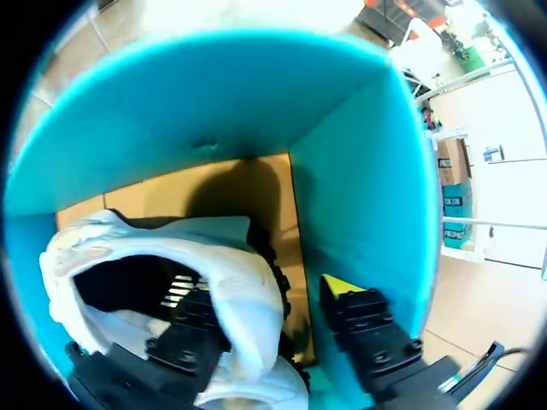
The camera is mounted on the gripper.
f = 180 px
From where the camera stands, is pixel 308,143 or pixel 379,300 closer?
A) pixel 308,143
B) pixel 379,300
-> B)
Which object lies further away from the lens, pixel 397,271 or pixel 352,175?
A) pixel 397,271
B) pixel 352,175
-> B)
What depth would a depth sensor at the camera report for pixel 373,284?
A) 3.1 in
B) 0.9 in
C) 0.5 in
D) 1.7 in
-> A)
Pixel 285,93 — depth?
A) 1.0 in
B) 2.5 in
C) 1.5 in
-> B)
